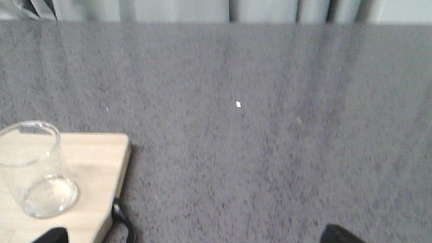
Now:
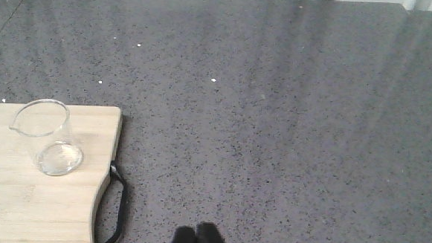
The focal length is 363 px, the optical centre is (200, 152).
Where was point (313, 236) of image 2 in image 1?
out of view
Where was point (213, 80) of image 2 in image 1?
[238, 105]
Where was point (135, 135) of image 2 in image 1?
[146, 167]
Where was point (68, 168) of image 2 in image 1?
[60, 208]
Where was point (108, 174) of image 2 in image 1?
[110, 215]
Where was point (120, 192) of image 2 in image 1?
[124, 238]
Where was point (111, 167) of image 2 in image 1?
[114, 206]
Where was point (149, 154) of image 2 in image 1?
[162, 190]
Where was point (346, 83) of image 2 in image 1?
[398, 105]
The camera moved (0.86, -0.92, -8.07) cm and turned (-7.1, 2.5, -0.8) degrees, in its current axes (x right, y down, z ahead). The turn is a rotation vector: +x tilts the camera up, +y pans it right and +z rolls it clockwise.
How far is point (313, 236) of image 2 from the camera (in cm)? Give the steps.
In image 1: out of view, so can't triangulate
Depth ≈ 34.2 cm
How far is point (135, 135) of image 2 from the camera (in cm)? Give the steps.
In image 1: (146, 167)
Lens distortion: small
With the camera's turn undone = (146, 167) rotated by (7.1, -2.5, 0.8) degrees = (130, 121)
Shift in y = 121 − 135 = -14 px
Pixels from centre = 121 − 152 = -31 px
Depth = (focal length × move down − pixels from centre × move ahead) / shift = (363 × (-0.92) − (-31) × (-8.07)) / (-14) = (-333.96 − 250.17) / (-14) = -584.13 / (-14) = 41.7 cm
